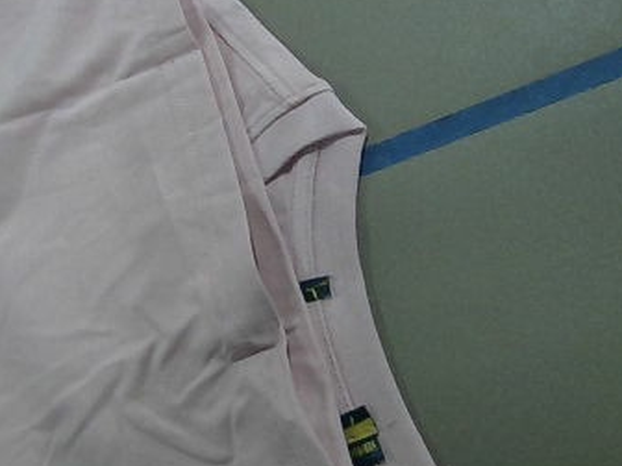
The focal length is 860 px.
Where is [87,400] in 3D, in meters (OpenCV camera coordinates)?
(-0.079, 0.059, 0.306)

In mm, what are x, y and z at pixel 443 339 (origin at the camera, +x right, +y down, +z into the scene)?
(42, 34, 274)

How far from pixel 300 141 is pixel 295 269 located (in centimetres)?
4.7

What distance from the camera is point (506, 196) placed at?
280mm

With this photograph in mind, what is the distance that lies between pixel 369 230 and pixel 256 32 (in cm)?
9.5

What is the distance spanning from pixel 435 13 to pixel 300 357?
132 mm

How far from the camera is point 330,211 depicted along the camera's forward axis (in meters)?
0.299

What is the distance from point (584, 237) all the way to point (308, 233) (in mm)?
91

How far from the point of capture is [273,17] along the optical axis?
0.330 m

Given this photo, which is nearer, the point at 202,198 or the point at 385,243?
the point at 385,243

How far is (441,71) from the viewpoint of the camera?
0.300m

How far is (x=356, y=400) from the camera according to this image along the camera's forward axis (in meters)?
0.277

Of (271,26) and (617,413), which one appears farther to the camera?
(271,26)

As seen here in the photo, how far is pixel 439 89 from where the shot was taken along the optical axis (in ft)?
0.977

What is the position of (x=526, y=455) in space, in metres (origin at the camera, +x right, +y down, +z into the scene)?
(0.063, 0.066, 0.257)

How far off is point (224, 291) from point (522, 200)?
10.5cm

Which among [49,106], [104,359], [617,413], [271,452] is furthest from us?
[49,106]

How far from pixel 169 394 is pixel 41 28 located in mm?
174

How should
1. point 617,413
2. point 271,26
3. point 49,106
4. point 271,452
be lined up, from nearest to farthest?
point 617,413 → point 271,452 → point 271,26 → point 49,106

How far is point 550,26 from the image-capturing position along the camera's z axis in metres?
0.291

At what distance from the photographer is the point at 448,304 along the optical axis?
276 millimetres

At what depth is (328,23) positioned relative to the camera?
1.053ft

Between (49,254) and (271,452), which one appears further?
(49,254)
